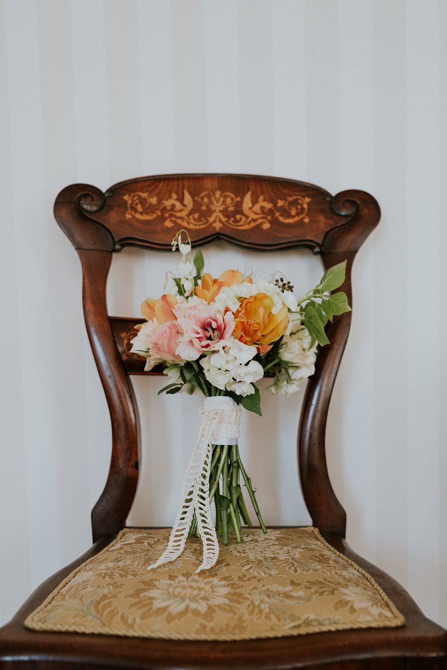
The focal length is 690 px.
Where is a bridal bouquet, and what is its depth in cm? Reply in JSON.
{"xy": [228, 375], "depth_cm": 82.4}
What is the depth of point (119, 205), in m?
0.990
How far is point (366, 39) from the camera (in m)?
1.082
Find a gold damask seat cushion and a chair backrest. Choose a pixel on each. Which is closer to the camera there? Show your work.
Gold damask seat cushion: at (220, 591), depth ≈ 71.3 cm
Chair backrest: at (207, 222), depth ≈ 99.1 cm
Compare the depths: 71.3 < 99.1
Closer: gold damask seat cushion
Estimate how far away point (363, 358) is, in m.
1.083
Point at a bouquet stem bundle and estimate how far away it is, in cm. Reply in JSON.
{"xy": [228, 494], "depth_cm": 87.4}
